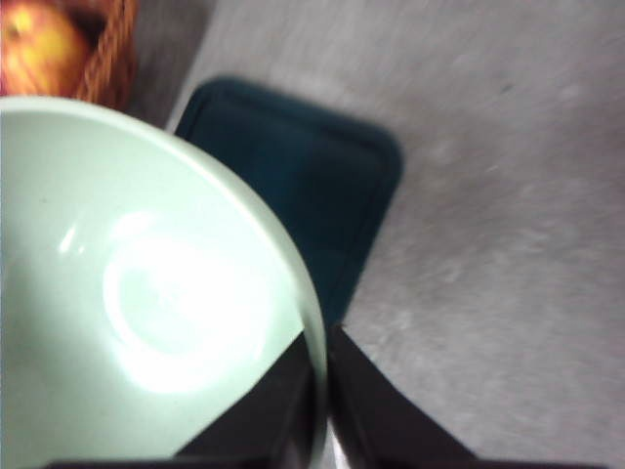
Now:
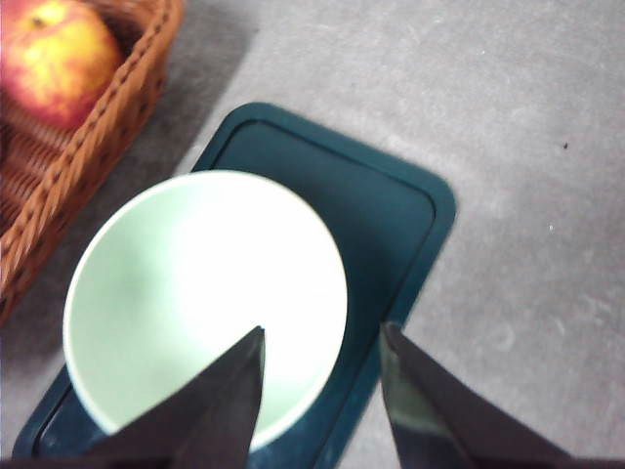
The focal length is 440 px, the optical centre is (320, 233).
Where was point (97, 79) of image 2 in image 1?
[70, 78]
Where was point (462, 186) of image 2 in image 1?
[409, 137]
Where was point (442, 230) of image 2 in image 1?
[392, 180]
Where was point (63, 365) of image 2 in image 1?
hidden
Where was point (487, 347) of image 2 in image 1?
[435, 280]
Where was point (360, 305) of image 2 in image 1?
[324, 253]
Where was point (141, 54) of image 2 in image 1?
[104, 48]
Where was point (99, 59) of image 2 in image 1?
[70, 58]
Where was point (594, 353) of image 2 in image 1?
[529, 278]
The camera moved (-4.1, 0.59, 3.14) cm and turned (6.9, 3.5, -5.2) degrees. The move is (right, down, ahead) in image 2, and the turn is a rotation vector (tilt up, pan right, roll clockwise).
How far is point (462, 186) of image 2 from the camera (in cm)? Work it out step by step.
Match in image 1: (409, 137)
Lens distortion: small
Without the rotation = (409, 137) rotated by (-6.9, -3.5, 5.2) degrees = (386, 199)
Shift in x = 386 - 462 = -76 px
Pixels from centre = 386 - 320 = 66 px
Depth = (focal length × move right - pixels from centre × move ahead) / shift = (440 × (-4.1) - 66 × 3.14) / (-76) = (-1804 - 207.24) / (-76) = -2011.24 / (-76) = 26.5 cm
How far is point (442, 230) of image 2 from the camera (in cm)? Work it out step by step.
Match in image 1: (392, 180)
Lens distortion: small
Without the rotation = (392, 180) rotated by (-6.9, -3.5, 5.2) degrees = (366, 239)
Shift in x = 366 - 442 = -76 px
Pixels from centre = 366 - 320 = 46 px
Depth = (focal length × move right - pixels from centre × move ahead) / shift = (440 × (-4.1) - 46 × 3.14) / (-76) = (-1804 - 144.44) / (-76) = -1948.44 / (-76) = 25.6 cm
